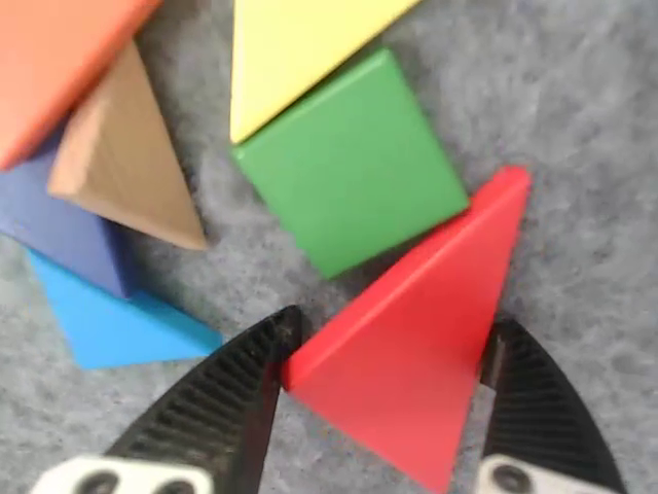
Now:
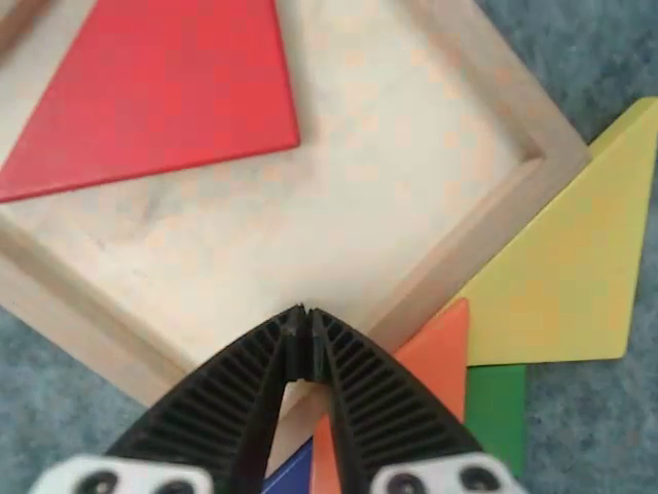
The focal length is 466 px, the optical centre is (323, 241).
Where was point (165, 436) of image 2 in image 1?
on the gripper
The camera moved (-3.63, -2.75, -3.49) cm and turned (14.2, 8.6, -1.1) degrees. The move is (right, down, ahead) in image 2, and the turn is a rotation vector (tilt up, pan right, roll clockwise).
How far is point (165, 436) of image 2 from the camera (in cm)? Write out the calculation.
In image 1: it moves with the camera, so can't triangulate
Estimated depth ~ 8.2 cm
